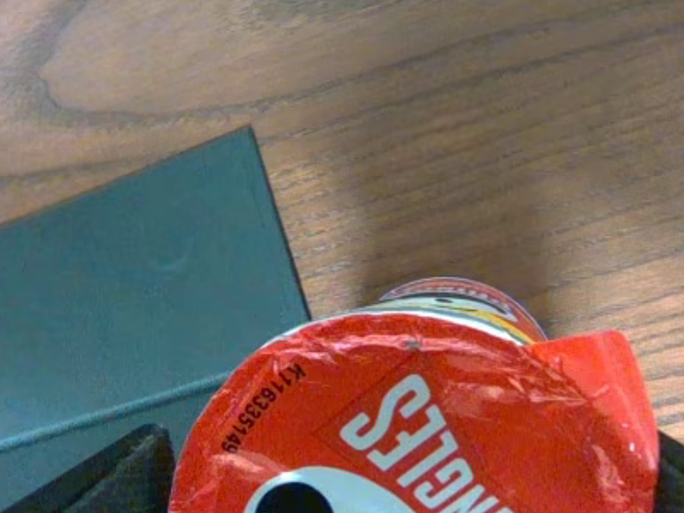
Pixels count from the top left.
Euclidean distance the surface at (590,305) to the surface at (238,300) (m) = 0.112
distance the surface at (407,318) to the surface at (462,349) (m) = 0.008
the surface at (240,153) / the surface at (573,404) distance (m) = 0.145
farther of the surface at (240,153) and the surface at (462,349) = surface at (240,153)
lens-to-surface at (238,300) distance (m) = 0.187
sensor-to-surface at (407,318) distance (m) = 0.074
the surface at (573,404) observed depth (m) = 0.069
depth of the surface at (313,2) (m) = 0.182
